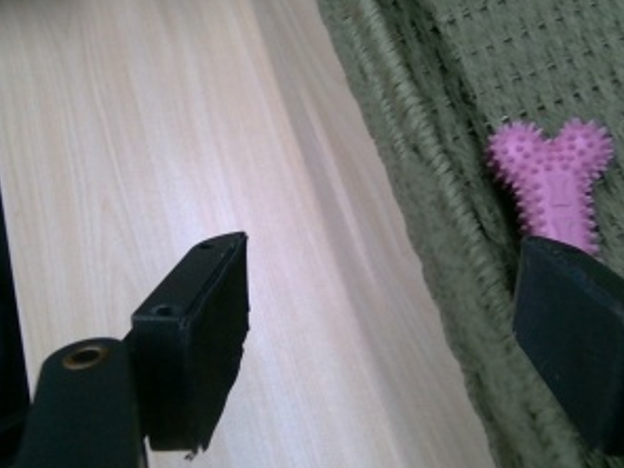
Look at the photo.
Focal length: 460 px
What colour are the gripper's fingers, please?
The gripper's fingers are black.
Please report the distance between the lens and the spot at pixel (334,443).
23.1 cm
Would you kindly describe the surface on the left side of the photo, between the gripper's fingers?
It is a smooth, light surface with a wood-grain pattern.
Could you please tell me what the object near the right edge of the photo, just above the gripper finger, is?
It looks like a bone-shaped toy covered in small spikes.
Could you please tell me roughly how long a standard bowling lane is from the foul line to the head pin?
About 18 metres (60 feet).
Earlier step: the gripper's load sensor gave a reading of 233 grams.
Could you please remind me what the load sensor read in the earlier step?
The load sensor read 233 grams.
